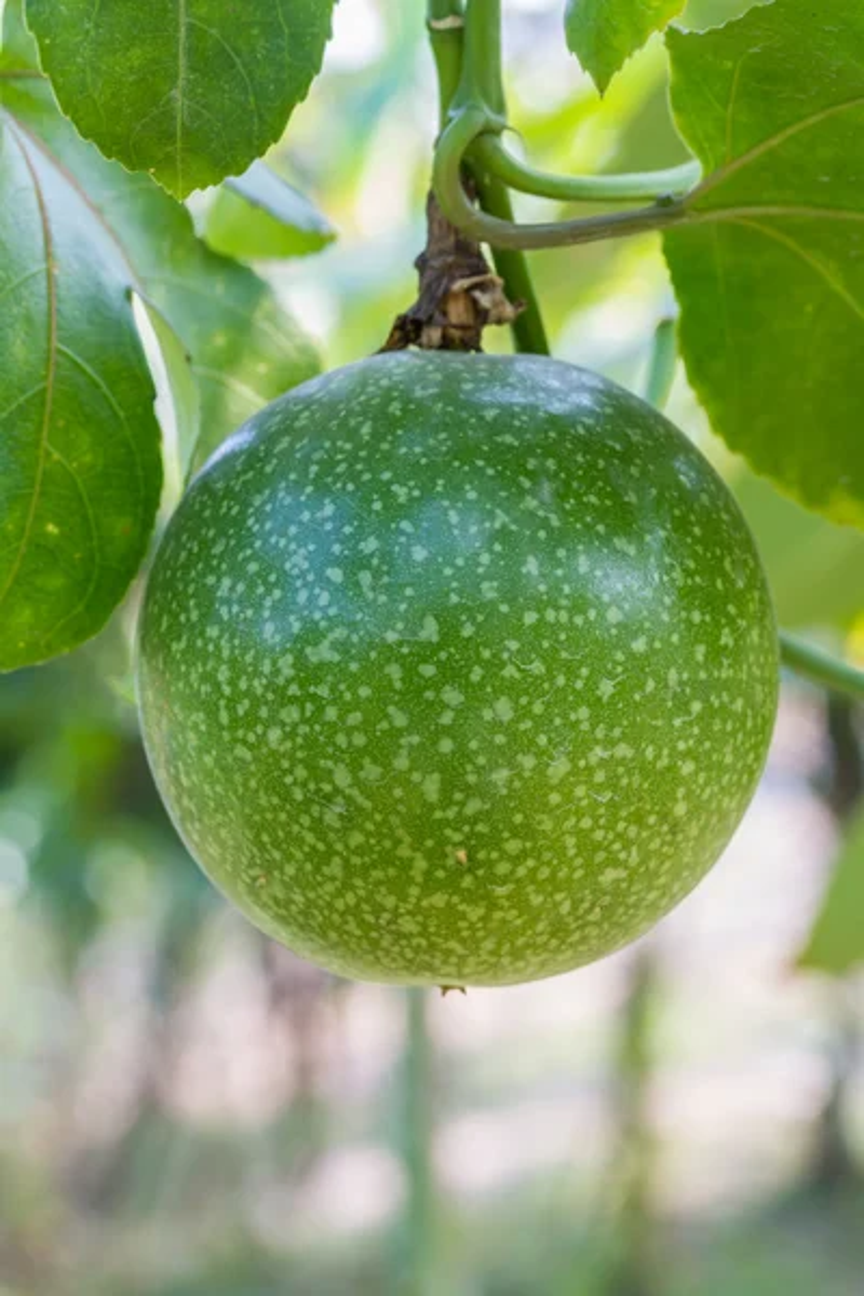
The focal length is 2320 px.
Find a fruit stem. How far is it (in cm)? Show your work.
Position in the image: (513, 230)
Edge pixels: (435, 171), (685, 219)
Span in pixels = √((685 - 435)² + (219 - 171)²) = 255 px
Physical span ≈ 2.5 cm
Distance = focal length × physical span / span in pixels = 2320 × 2.5 / 255 = 22.7 cm
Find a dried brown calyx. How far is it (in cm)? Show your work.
Position in the image: (452, 292)
Edge pixels: (433, 195), (446, 348)
Span in pixels = √((446 - 433)² + (348 - 195)²) = 154 px
Physical span ≈ 1.6 cm
Distance = focal length × physical span / span in pixels = 2320 × 1.6 / 154 = 24.1 cm
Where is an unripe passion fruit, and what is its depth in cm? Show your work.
Position in the image: (459, 670)
Edge pixels: (199, 860), (713, 476)
Span in pixels = √((713 - 199)² + (860 - 476)²) = 642 px
Physical span ≈ 6.1 cm
Distance = focal length × physical span / span in pixels = 2320 × 6.1 / 642 = 22.0 cm
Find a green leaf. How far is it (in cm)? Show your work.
Position in the image: (264, 219)
Edge pixels: (208, 210), (333, 232)
Span in pixels = √((333 - 208)² + (232 - 210)²) = 127 px
Physical span ≈ 1.6 cm
Distance = focal length × physical span / span in pixels = 2320 × 1.6 / 127 = 29.2 cm
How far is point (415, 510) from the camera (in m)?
0.22
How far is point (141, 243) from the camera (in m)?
0.27
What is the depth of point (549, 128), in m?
0.41
